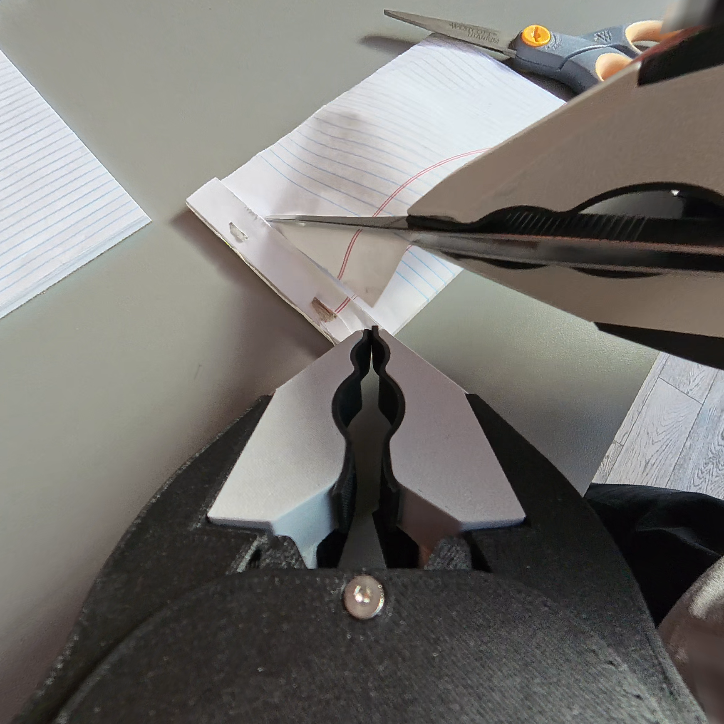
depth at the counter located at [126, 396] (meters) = 0.154
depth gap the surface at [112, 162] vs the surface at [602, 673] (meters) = 0.155
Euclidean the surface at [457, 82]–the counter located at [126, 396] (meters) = 0.258
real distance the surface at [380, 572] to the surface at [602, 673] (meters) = 0.030
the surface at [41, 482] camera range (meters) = 0.144
